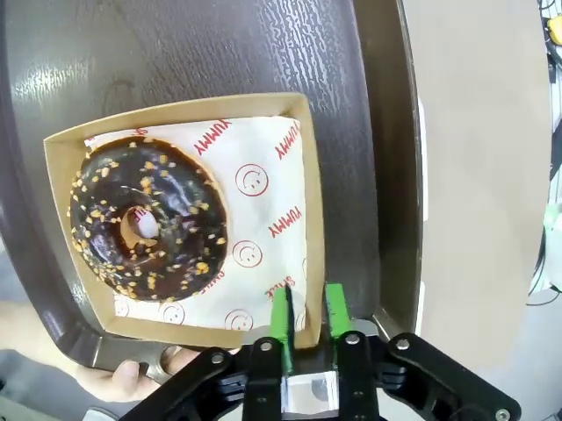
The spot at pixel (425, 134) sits 36.9cm from the camera.
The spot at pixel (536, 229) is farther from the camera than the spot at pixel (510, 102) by 6.6cm.
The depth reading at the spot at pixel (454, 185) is 39.1cm.
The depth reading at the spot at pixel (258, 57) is 16.0cm.
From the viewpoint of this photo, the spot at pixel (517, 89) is 33.5cm away.
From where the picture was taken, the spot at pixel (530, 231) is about 41.2cm away.
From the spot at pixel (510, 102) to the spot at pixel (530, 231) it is 21.9cm.
